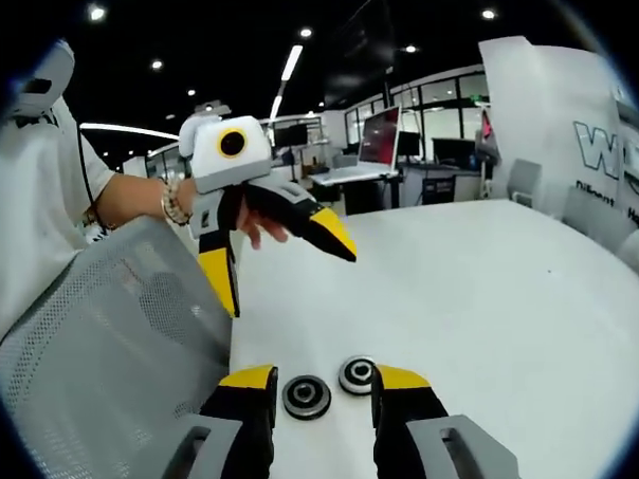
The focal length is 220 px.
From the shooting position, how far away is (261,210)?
211 mm

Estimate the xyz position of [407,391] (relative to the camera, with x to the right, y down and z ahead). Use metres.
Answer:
(0.036, 0.062, 0.071)

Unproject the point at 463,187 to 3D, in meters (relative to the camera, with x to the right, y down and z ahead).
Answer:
(1.514, -0.581, 1.973)

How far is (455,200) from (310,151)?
3.321 metres

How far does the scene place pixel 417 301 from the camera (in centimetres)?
27.6

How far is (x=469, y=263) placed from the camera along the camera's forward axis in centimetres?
34.4

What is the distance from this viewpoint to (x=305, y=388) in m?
0.161

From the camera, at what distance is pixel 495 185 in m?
1.793

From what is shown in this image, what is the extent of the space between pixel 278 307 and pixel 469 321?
258 millimetres

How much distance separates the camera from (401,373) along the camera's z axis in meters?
0.085

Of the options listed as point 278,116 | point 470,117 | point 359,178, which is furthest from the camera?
point 278,116

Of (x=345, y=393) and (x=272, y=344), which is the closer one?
(x=345, y=393)

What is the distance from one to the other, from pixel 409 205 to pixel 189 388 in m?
2.274

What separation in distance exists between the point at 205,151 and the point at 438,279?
350 mm

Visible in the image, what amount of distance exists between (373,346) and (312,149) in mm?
4780

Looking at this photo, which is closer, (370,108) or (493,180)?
(493,180)

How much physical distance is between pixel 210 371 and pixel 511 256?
1.857ft

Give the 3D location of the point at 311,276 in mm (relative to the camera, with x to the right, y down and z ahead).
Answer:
(-13, 61, 367)

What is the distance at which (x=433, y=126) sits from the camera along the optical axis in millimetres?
3239

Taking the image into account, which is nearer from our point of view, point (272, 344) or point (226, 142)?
point (226, 142)

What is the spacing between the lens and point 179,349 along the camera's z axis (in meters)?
0.189

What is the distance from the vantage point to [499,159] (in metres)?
1.648

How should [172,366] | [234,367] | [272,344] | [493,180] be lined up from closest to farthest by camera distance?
[172,366], [234,367], [272,344], [493,180]
